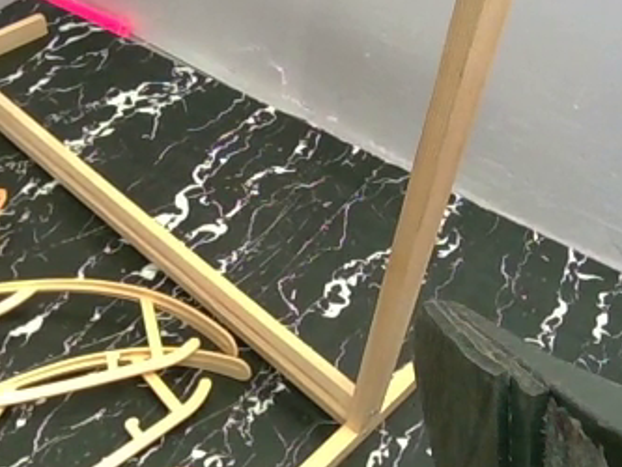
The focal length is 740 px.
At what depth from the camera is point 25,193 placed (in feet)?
2.194

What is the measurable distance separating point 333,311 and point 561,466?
52.7 centimetres

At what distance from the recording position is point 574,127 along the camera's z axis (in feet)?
2.099

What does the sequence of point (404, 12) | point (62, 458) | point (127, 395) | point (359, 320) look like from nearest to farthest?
point (62, 458) < point (127, 395) < point (359, 320) < point (404, 12)

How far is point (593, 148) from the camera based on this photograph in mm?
640

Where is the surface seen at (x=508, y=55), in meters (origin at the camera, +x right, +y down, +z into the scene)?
(0.166, -0.151, 0.636)

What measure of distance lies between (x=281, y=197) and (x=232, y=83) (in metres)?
0.183

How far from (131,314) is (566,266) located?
15.12 inches

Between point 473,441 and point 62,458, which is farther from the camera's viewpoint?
point 62,458

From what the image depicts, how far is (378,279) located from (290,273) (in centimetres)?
7.6

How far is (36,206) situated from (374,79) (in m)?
0.345

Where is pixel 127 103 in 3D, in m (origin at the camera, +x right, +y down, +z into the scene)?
(-0.196, -0.139, 0.772)

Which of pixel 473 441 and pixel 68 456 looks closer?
pixel 473 441

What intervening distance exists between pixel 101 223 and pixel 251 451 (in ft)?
0.841

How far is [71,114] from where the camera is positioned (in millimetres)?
751

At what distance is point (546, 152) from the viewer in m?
0.666

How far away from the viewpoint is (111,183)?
2.258ft

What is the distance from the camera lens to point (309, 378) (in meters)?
0.541

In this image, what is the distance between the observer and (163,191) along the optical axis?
689 mm

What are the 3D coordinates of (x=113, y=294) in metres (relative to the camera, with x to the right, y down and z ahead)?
(-0.158, 0.048, 0.574)

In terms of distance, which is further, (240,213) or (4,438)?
(240,213)

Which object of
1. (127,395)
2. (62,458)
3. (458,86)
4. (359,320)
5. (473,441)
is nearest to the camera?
(473,441)

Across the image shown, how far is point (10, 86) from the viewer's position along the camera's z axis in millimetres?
773
